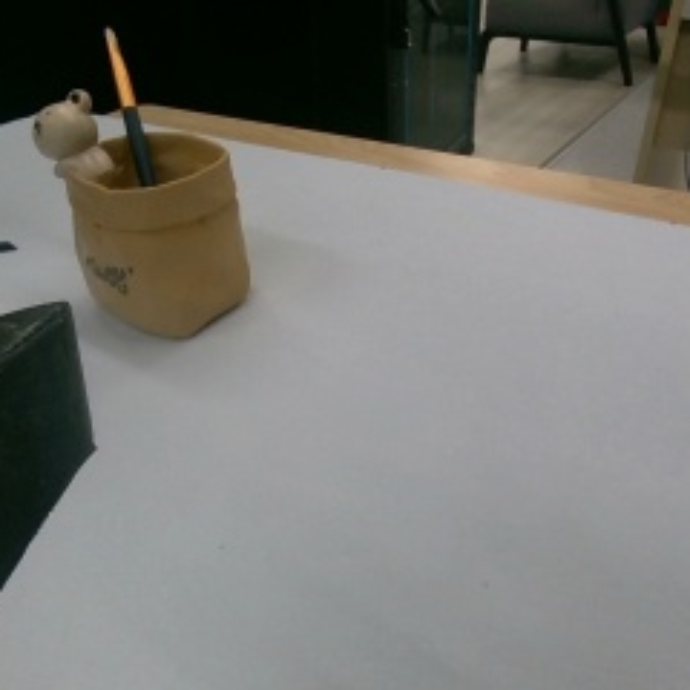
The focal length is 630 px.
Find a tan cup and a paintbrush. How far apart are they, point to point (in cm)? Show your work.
Tan cup: pixel (162, 251), depth ≈ 27.0 cm
Paintbrush: pixel (139, 148), depth ≈ 30.0 cm
Offset across the image ≈ 5.8 cm
Depth offset = 30.0 - 27.0 = 3.0 cm
Distance = √(offset across the image² + depth offset²) = √(5.8² + 3.0²) = 6.5 cm
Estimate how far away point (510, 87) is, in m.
3.161
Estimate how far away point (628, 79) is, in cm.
314.2
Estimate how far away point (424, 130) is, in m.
1.859
